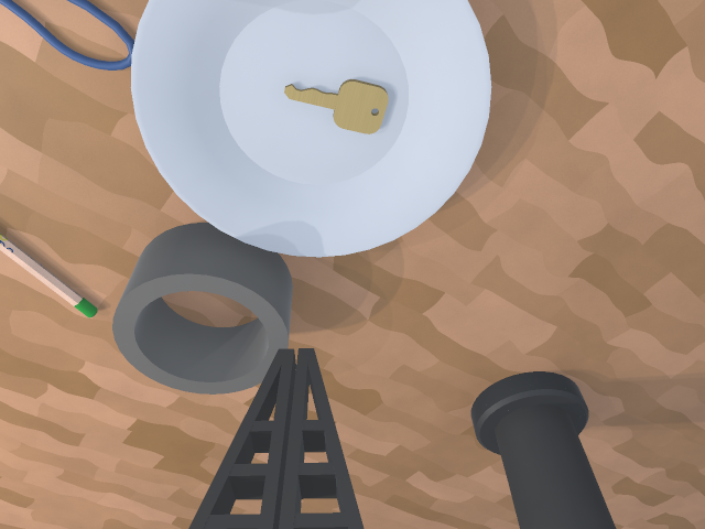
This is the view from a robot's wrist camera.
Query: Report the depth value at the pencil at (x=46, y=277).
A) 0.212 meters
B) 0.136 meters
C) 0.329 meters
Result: C) 0.329 meters
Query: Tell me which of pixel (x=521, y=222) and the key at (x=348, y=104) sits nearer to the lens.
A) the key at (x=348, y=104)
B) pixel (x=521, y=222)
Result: A) the key at (x=348, y=104)
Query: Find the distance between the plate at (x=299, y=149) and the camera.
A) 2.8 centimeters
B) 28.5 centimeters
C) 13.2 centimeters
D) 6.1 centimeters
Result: B) 28.5 centimeters
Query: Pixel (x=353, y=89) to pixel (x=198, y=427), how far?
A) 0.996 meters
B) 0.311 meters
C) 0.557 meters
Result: B) 0.311 meters
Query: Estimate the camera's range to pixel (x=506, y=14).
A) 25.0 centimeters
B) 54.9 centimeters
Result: A) 25.0 centimeters
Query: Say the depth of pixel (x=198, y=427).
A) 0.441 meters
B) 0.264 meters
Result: A) 0.441 meters
